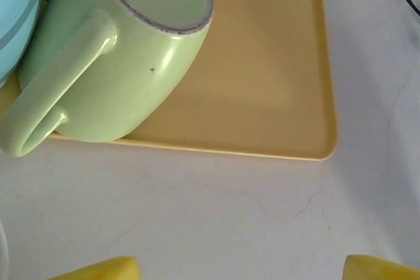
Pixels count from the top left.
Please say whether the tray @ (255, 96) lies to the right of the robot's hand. Yes
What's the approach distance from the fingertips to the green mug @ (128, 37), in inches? 3.9 in ahead.
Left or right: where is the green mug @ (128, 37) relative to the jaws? The answer is left.
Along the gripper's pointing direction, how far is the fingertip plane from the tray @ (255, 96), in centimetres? The tray @ (255, 96) is 25.9 cm ahead.
